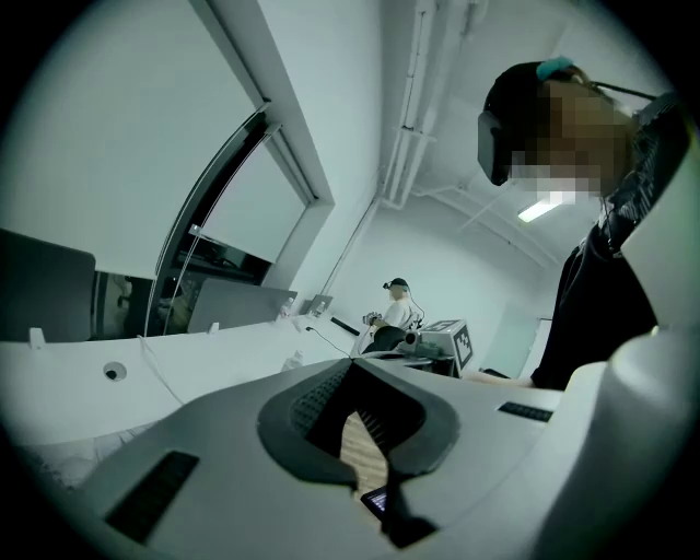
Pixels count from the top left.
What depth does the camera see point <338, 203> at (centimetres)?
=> roughly 133.5 cm
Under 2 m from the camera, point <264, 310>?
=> yes
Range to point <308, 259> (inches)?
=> roughly 52.6 in
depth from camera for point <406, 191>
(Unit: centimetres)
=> roughly 210.7 cm
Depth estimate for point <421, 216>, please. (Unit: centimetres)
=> roughly 262.7 cm
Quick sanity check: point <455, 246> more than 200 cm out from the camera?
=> yes
